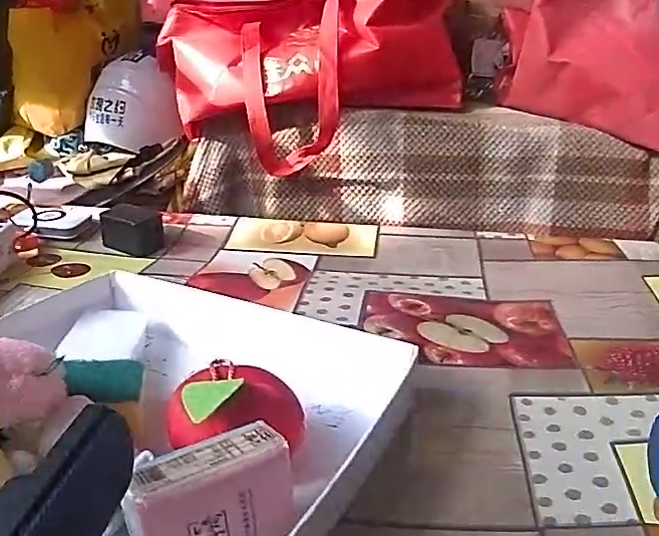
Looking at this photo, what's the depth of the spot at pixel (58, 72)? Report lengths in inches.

36.3

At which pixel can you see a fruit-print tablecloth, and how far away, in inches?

(599, 353), 16.7 inches

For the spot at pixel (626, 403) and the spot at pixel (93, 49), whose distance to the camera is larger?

spot at pixel (93, 49)

